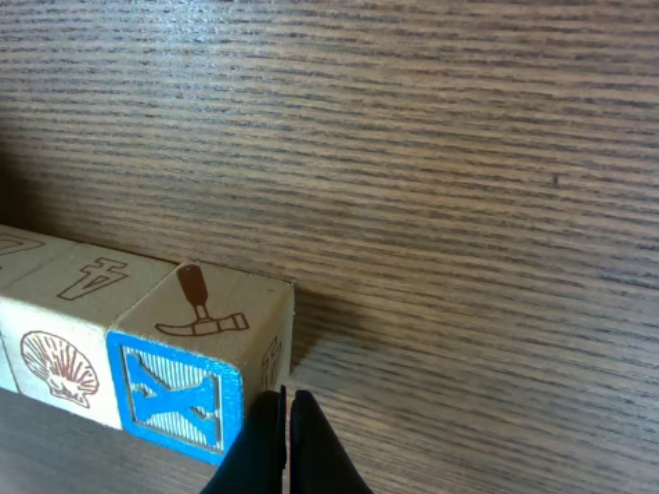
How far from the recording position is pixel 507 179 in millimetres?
82

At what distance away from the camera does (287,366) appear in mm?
111

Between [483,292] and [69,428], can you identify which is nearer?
[483,292]

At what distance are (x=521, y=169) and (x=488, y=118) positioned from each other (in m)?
0.011

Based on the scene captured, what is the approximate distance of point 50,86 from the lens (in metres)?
0.098

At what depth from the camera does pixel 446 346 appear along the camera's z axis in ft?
0.332

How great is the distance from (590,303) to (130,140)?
0.331 ft

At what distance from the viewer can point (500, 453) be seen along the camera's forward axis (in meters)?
0.111

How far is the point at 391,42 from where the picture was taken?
3.03 inches

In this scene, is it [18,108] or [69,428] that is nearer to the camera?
[18,108]

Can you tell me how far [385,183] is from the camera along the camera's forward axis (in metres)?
0.088

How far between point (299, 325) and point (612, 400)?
0.220 ft

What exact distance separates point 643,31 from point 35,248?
13.2 cm

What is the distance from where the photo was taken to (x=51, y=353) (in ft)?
0.298

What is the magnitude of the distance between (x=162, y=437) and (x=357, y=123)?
7.6cm

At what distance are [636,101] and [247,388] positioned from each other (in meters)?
0.080

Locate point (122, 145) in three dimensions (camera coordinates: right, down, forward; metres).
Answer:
(-0.048, -0.023, 0.100)

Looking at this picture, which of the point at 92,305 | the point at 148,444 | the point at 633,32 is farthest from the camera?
the point at 148,444

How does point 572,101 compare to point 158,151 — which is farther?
point 158,151

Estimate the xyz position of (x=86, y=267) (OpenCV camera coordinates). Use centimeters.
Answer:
(-5.9, 0.5, 10.3)

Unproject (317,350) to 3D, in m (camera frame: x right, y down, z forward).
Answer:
(-0.003, 0.026, 0.112)

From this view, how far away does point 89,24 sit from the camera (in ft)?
0.291

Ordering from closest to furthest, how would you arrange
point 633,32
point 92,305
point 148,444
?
point 633,32
point 92,305
point 148,444
